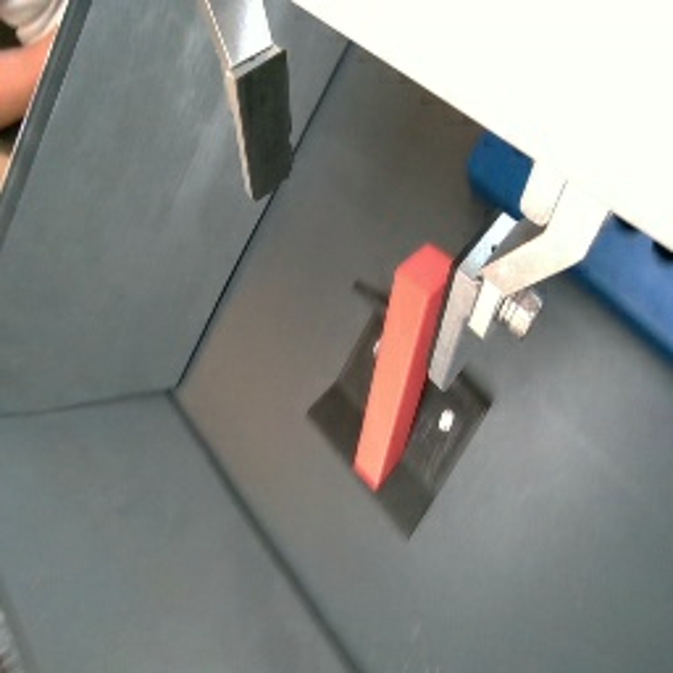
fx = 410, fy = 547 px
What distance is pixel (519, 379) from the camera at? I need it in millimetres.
Depth: 335 millimetres.

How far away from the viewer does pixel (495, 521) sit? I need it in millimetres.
About 338 millimetres.

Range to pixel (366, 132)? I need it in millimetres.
401 millimetres from the camera.

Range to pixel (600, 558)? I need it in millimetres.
I'd estimate 306 millimetres.

